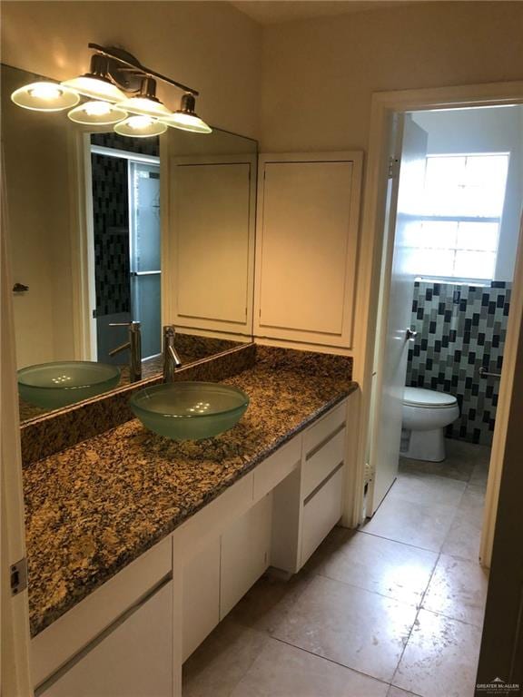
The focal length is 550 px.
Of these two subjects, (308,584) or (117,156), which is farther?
(308,584)

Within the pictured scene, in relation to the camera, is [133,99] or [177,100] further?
[177,100]

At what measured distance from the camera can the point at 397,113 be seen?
2.56m

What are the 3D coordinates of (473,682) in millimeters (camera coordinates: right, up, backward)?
(751, -1181, -1941)

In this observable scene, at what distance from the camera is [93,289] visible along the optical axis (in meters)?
1.89

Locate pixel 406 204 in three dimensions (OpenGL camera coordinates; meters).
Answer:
(0.76, 0.76, -2.88)

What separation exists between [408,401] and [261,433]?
212 cm

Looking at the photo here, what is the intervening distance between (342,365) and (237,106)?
1325mm

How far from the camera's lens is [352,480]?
9.37 feet

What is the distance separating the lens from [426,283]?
4.19 m

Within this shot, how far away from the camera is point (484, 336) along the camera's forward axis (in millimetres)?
4051

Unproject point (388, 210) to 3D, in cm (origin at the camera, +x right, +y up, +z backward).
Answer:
(62, 67, -267)

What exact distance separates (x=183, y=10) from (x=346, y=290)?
4.44ft

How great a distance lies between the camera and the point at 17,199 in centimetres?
158

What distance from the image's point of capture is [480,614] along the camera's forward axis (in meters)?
2.29

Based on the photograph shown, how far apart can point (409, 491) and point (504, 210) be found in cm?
215

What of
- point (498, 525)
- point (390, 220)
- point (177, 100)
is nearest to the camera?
point (498, 525)

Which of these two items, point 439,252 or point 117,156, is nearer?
point 117,156

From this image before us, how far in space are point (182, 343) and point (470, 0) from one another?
6.03 ft

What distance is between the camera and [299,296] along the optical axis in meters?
2.76

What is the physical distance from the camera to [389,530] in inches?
115

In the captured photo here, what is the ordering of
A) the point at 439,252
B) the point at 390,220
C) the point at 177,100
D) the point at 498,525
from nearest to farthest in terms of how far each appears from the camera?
the point at 498,525 → the point at 177,100 → the point at 390,220 → the point at 439,252

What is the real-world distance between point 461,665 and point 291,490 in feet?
2.92
